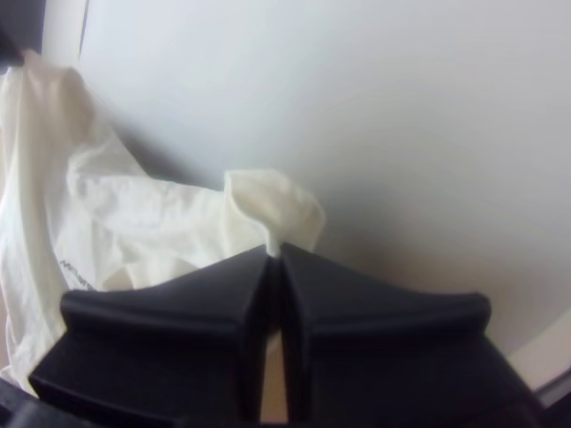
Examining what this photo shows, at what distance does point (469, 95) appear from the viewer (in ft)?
1.422

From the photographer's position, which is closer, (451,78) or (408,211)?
(451,78)

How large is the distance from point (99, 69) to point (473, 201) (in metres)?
1.218

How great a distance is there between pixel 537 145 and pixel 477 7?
272 millimetres

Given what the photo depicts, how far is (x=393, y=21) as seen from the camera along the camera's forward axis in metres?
0.428

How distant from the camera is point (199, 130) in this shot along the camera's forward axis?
0.754m

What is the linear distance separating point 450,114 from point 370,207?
26.2 cm

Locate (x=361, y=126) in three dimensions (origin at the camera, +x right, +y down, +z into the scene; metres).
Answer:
(0.149, -0.167, 0.560)

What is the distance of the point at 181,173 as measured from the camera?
86.4cm

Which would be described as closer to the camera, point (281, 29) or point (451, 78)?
point (451, 78)

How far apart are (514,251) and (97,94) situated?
4.562ft

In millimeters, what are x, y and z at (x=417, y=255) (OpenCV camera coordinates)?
(299, 101, 642)

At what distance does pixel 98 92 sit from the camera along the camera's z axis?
36.00 inches

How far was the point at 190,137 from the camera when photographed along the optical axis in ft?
2.564

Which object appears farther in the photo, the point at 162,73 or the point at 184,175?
the point at 184,175

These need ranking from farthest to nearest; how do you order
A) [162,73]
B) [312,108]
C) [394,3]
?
[162,73], [312,108], [394,3]

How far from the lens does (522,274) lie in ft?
1.764

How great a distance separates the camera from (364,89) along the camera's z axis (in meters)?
0.518

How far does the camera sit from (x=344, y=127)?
22.70 inches

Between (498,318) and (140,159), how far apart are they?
118.8 centimetres

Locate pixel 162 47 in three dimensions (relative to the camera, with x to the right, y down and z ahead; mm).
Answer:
(-335, -443, 682)

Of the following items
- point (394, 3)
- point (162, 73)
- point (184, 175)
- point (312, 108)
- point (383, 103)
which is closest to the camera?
point (394, 3)

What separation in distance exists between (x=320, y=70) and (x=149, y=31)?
52.8cm
